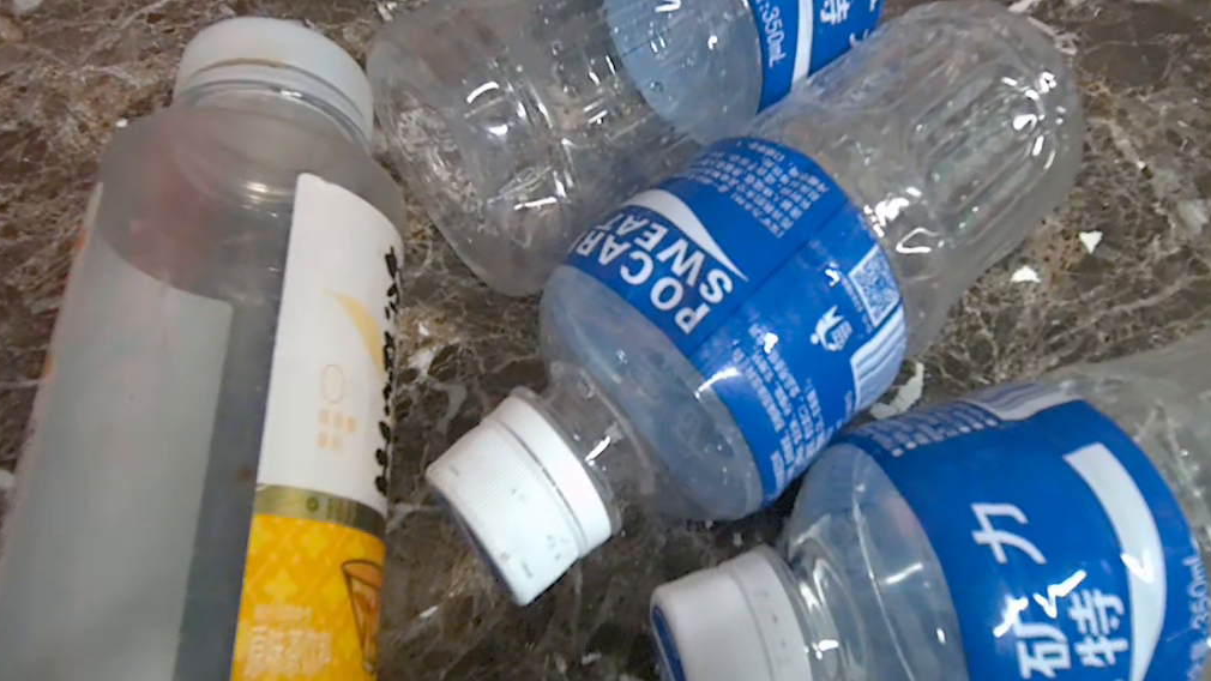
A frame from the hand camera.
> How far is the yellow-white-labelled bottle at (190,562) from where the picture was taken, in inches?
4.7 inches.
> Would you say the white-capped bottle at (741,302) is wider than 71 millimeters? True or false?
False.
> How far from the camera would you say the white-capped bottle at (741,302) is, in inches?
5.6 inches.
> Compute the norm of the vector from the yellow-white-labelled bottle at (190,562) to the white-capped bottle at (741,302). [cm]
9.4 centimeters.
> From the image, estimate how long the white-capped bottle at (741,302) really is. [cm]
15.7 centimeters.
